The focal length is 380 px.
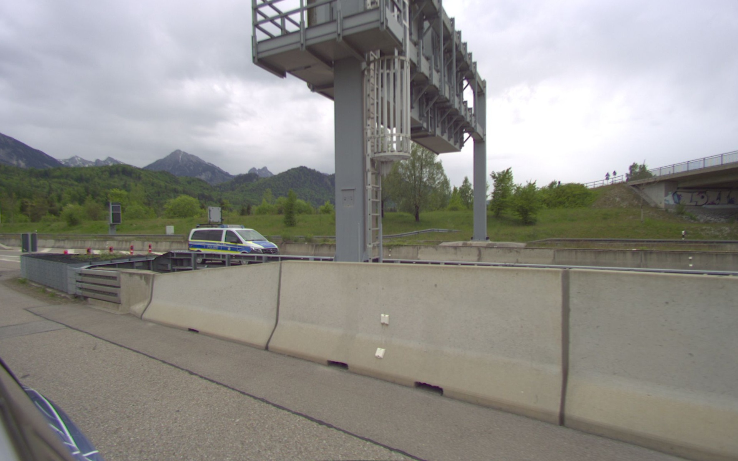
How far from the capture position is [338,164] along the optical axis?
7699 mm

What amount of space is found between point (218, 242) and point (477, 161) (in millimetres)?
14255

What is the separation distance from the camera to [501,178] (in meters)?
49.8

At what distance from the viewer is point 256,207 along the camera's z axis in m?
75.4

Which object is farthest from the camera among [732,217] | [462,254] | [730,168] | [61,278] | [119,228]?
[119,228]

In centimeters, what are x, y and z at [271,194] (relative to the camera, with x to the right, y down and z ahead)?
(-1902, -707, 7980)

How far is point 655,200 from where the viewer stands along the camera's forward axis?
5219cm

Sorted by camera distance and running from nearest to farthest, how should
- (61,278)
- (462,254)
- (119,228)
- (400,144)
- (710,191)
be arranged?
(400,144)
(61,278)
(462,254)
(710,191)
(119,228)

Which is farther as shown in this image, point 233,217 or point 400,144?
point 233,217

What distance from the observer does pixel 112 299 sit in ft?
26.9

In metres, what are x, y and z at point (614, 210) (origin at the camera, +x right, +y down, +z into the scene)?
(32.79, -2.35, 49.98)

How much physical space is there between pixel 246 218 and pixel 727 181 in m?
68.5

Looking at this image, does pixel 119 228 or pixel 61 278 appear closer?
pixel 61 278

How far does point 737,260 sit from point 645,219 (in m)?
28.7

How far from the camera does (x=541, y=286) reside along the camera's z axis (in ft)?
38.8

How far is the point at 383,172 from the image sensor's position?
306 inches

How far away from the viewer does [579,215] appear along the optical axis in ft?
163

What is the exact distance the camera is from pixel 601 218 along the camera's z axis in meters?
48.5

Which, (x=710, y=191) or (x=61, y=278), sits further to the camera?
(x=710, y=191)

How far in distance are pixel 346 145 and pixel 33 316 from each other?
6975mm

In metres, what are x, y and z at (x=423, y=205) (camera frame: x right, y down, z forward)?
(7.60, -2.95, 48.68)

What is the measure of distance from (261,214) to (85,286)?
66.6 meters

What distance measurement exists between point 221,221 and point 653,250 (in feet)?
68.3
